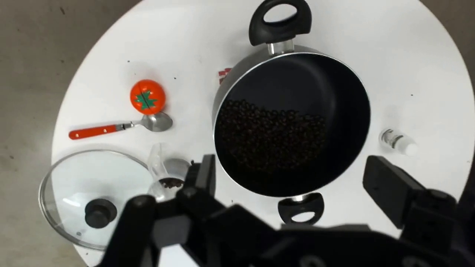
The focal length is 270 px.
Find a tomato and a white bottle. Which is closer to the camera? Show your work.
Tomato: at (147, 94), depth ≈ 43.9 cm
White bottle: at (395, 140), depth ≈ 51.5 cm
Compare the depths: 43.9 < 51.5
Closer to the camera: tomato
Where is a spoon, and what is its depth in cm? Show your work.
Position in the image: (157, 122)
Edges: (70, 138), (171, 119)
Apparent span = √((171 - 70)² + (138 - 119)²) = 103 px
Real span ≈ 18.9 cm
Distance from the camera = focal length × real span / apparent span = 270 × 18.9 / 103 = 49.5 cm
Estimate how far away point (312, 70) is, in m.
0.470
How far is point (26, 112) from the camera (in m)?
1.234
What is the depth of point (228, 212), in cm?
9.5
